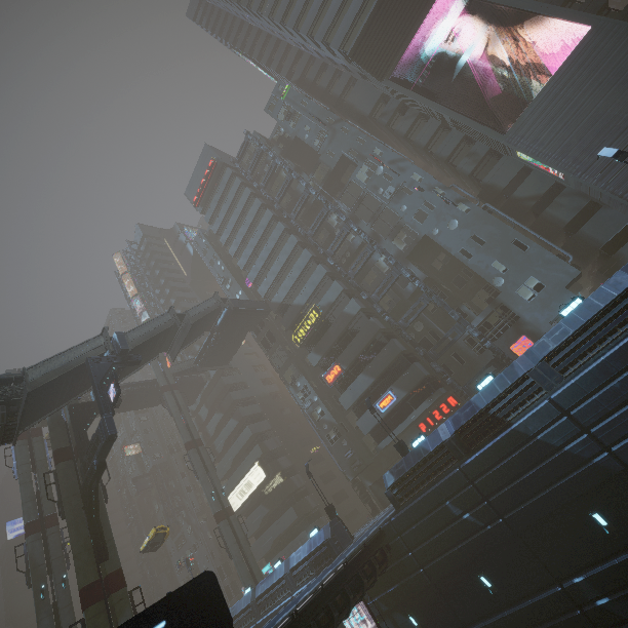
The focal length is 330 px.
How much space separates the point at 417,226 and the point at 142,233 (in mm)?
61911

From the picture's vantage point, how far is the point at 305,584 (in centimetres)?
2513

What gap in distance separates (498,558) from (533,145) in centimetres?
2820

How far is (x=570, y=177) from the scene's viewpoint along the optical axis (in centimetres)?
2416

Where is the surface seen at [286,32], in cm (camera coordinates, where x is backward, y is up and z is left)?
(-4210, 3638, 352)

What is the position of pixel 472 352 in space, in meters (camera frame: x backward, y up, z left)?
(-29.42, -3.41, -14.13)

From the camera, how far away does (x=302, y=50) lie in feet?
152

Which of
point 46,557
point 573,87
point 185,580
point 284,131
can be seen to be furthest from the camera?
point 185,580

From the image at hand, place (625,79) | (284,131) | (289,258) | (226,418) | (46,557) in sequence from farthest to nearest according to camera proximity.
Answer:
(226,418)
(284,131)
(289,258)
(46,557)
(625,79)

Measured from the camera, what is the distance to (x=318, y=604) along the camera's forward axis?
15419 millimetres

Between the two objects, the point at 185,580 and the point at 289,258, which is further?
the point at 185,580

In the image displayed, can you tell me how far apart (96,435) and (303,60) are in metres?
51.4

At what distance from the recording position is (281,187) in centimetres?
4282

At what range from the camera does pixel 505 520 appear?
654 inches

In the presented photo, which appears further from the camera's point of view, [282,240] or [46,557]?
[282,240]

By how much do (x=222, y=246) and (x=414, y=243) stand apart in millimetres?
32844

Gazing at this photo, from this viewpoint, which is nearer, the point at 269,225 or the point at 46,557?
the point at 46,557

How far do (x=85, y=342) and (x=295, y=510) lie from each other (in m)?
31.4

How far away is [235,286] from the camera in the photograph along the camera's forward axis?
1929 inches

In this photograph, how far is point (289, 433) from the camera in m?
50.3

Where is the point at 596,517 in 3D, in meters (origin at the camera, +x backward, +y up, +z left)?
(-14.44, -8.86, -12.30)

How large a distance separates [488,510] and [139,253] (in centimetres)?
7612

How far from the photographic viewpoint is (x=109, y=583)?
1949 centimetres
